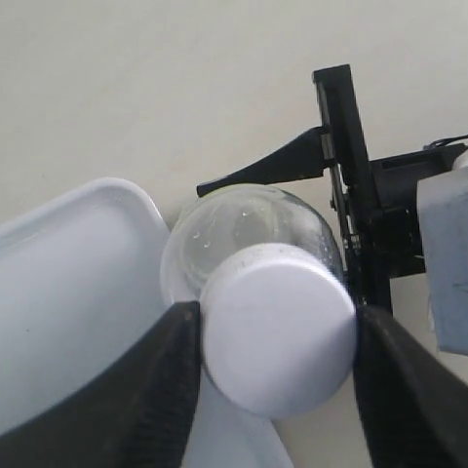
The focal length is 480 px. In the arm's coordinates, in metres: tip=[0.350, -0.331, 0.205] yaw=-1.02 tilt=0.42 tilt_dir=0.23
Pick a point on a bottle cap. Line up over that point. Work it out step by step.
Bottle cap: pixel (278, 331)
Going straight down, the gripper lands at: (237, 268)
Error right in the picture ≈ -0.004 m
Error up in the picture ≈ 0.006 m, ignoring height (the point only appears below the landing spot because of the viewpoint)
Picture right, in the arm's axes = (cos(yaw), sin(yaw)) = (cos(-1.02), sin(-1.02)) = (0.523, -0.852)
Picture up, in the arm's axes = (-sin(yaw), cos(yaw)) = (0.852, 0.523)
Move = error right × picture right + error up × picture up = -0.004 × (0.523, -0.852) + 0.006 × (0.852, 0.523) = (0.003, 0.007) m
Goal = tip + move = (0.350, -0.331) + (0.003, 0.007) = (0.353, -0.324) m
Distance to move = √(0.003² + 0.007²) = 0.008 m
Lined up before the move (within 0.02 m)? 0.008 < 0.02, so yes
